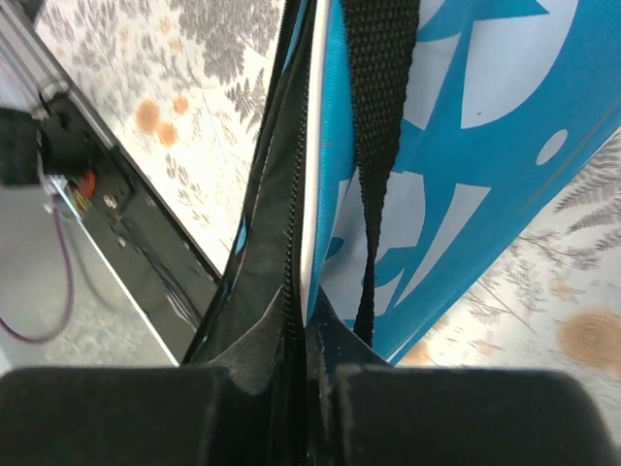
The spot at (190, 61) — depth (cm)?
46.7
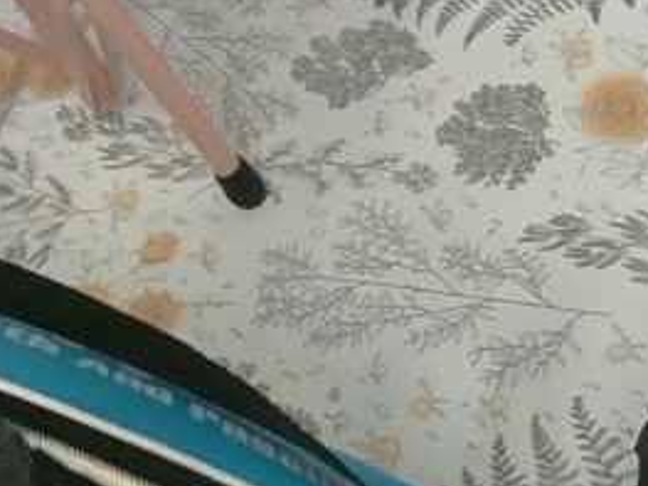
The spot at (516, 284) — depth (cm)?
48.6
